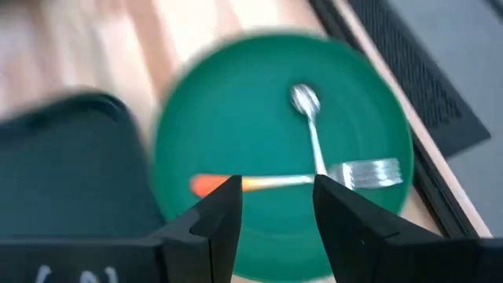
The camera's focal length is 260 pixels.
To reach the fork at x=369, y=170, the hand has to go right.
Along the gripper's pointing direction, the fork at x=369, y=170 lies ahead of the fingertips by 128 millimeters.
Aiming the tool tip at the spoon at x=305, y=99 without moving forward requires 47 millimeters right and 1 millimeter up.
In the pointing direction, the distance still to close between the jaws and the spoon at x=305, y=99 is 194 millimeters.
